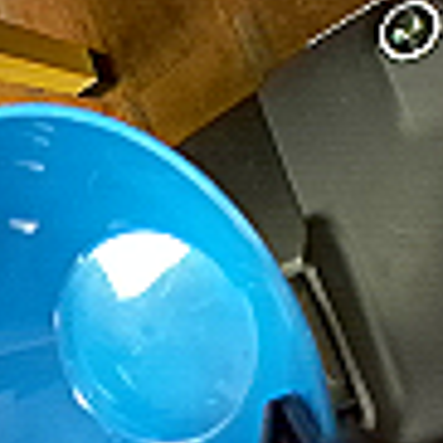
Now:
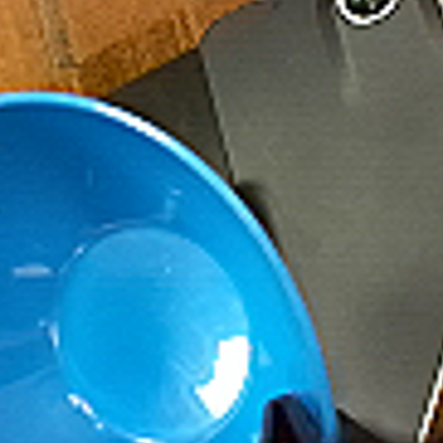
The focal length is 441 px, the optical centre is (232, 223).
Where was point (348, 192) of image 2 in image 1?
[412, 217]
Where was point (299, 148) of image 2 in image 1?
[361, 180]
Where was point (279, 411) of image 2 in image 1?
on the gripper
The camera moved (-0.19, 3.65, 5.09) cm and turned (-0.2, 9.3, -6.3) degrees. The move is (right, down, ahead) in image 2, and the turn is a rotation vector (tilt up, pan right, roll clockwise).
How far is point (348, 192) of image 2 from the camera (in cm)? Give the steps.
Match in image 1: (412, 217)
Lens distortion: small
Corrected for the turn = (412, 217) rotated by (0.2, -9.3, 6.3) degrees = (333, 231)
Shift in y = 231 - 192 = 39 px
Pixels from centre = 231 - 223 = 8 px
Depth = (focal length * move down - pixels from centre * move ahead) / shift = (441 * 3.65 - 8 * 5.09) / 39 = (1609.65 - 40.72) / 39 = 1568.93 / 39 = 40.2 cm
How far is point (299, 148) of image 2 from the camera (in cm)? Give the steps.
Match in image 1: (361, 180)
Lens distortion: small
Corrected for the turn = (361, 180) rotated by (0.2, -9.3, 6.3) degrees = (290, 190)
Shift in y = 190 - 148 = 42 px
Pixels from centre = 190 - 223 = -33 px
Depth = (focal length * move down - pixels from centre * move ahead) / shift = (441 * 3.65 - (-33) * 5.09) / 42 = (1609.65 - (-167.97)) / 42 = 1777.62 / 42 = 42.3 cm
